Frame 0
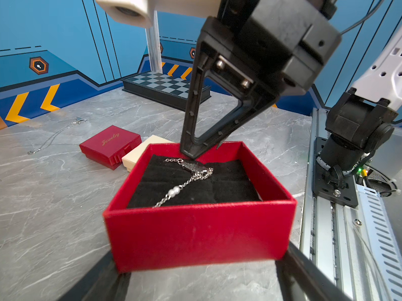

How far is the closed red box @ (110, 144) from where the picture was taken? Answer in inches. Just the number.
13.8

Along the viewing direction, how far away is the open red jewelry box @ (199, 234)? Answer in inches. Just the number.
2.8

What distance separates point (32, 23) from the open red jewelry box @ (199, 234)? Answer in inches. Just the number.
27.5

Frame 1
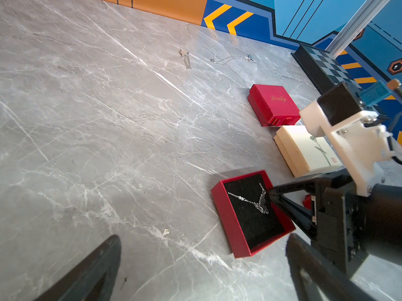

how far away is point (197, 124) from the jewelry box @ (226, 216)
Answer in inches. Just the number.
6.0

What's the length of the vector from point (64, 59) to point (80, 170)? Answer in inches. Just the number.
7.8

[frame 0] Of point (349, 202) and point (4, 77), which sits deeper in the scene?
point (4, 77)

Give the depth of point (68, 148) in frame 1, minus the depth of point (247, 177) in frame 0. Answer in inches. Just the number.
3.5

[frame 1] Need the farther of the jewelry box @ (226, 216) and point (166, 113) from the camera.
point (166, 113)

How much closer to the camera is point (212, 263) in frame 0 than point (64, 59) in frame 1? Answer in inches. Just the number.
8.0

